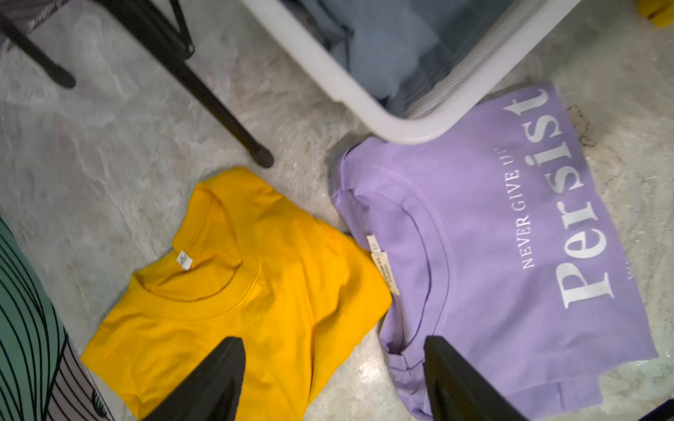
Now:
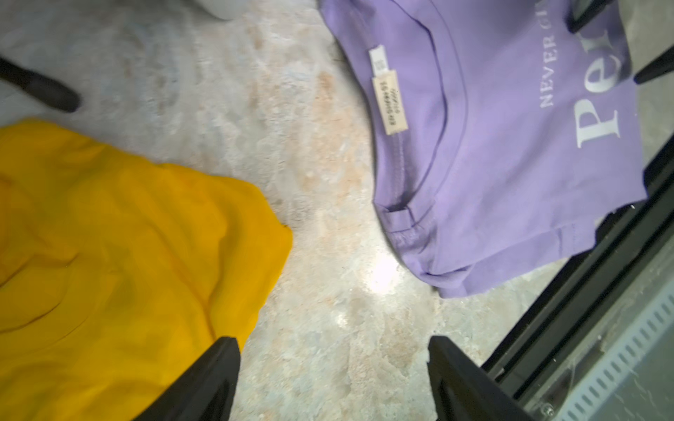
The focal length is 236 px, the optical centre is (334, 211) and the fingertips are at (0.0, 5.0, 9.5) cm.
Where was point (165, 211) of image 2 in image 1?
[312, 253]
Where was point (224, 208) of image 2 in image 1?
[350, 263]
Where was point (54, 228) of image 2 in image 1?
[235, 242]
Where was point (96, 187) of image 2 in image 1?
[274, 225]
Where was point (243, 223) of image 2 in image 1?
[362, 279]
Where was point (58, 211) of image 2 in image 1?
[242, 232]
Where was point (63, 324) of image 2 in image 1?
[215, 308]
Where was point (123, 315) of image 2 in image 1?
[256, 317]
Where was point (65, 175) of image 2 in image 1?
[254, 210]
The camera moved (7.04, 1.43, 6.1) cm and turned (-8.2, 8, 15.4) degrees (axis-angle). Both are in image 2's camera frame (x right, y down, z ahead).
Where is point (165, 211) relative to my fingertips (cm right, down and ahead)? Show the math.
Match in image 1: (312, 253)
Lens distortion: small
Corrected for the turn = (312, 253) rotated by (8.2, -8, -15.4) degrees = (287, 228)
Disparity in x = 287 − 165 = 122 px
Pixels from centre = 287 − 334 = -47 px
Depth = (focal length × move right − pixels from centre × move ahead) ÷ disparity = (236 × 7.04 − (-47) × 6.1) ÷ 122 = (1661.44 − (-286.7)) ÷ 122 = 1948.14 ÷ 122 = 16.0 cm
Right of the camera = (x − centre x) × depth ÷ focal length = (165 − 334) × 16.0 ÷ 236 = -11.5 cm
Down from the camera = (y − centre y) × depth ÷ focal length = (211 − 211) × 16.0 ÷ 236 = 0.0 cm
From the fingertips = (right, down, depth) − fingertips = (-11.5, 0.0, 16.0) − (0.0, 5.0, 9.5) = (-11.5, -5.0, 6.5) cm
Would the fingertips close on that exact spot? no
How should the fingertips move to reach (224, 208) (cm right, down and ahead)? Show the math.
Match in image 1: (350, 263)
Lens distortion: small
Corrected for the turn = (350, 263) rotated by (8.2, -8, -15.4) degrees = (326, 227)
Disparity in x = 326 − 224 = 102 px
Pixels from centre = 326 − 334 = -8 px
Depth = (focal length × move right − pixels from centre × move ahead) ÷ disparity = (236 × 7.04 − (-8) × 6.1) ÷ 102 = (1661.44 − (-48.8)) ÷ 102 = 1710.24 ÷ 102 = 16.8 cm
Right of the camera = (x − centre x) × depth ÷ focal length = (224 − 334) × 16.8 ÷ 236 = -7.8 cm
Down from the camera = (y − centre y) × depth ÷ focal length = (208 − 211) × 16.8 ÷ 236 = -0.2 cm
From the fingertips = (right, down, depth) − fingertips = (-7.8, -0.2, 16.8) − (0.0, 5.0, 9.5) = (-7.8, -5.2, 7.3) cm
Would the fingertips close on that exact spot? no
